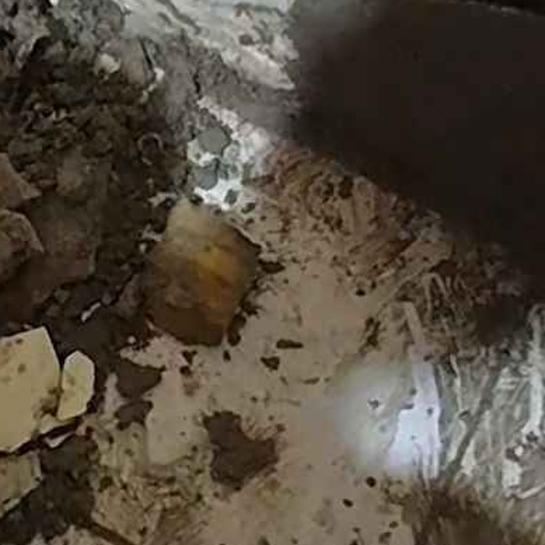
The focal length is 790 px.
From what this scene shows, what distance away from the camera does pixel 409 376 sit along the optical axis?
543mm

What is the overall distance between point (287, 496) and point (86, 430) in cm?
13.6

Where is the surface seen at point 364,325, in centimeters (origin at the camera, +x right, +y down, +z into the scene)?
(6.2, 3.6, 54.9)

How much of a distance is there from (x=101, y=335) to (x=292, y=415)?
0.136m

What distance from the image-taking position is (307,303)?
54.9 centimetres

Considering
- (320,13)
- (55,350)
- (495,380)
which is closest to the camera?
(320,13)

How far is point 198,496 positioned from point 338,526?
0.091 m

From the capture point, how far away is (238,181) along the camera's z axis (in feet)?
1.854

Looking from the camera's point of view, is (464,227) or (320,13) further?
(464,227)

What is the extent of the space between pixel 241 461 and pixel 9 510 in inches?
5.86

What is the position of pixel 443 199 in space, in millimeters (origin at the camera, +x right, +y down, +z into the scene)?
(120, -52, 577)

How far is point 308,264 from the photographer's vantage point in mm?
555

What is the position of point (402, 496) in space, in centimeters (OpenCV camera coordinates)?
(8.3, 14.4, 52.0)

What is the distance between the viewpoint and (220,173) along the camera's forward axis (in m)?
0.564

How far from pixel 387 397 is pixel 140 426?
16.5 cm

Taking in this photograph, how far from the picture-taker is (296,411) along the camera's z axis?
1.728 ft

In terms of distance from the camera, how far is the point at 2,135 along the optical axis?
0.533m

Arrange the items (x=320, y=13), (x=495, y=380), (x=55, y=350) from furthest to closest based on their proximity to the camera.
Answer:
(x=495, y=380) → (x=55, y=350) → (x=320, y=13)

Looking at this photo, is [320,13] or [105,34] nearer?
[320,13]

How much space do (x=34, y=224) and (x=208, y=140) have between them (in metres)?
0.143

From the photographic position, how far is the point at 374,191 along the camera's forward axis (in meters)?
0.578

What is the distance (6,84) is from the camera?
0.522m
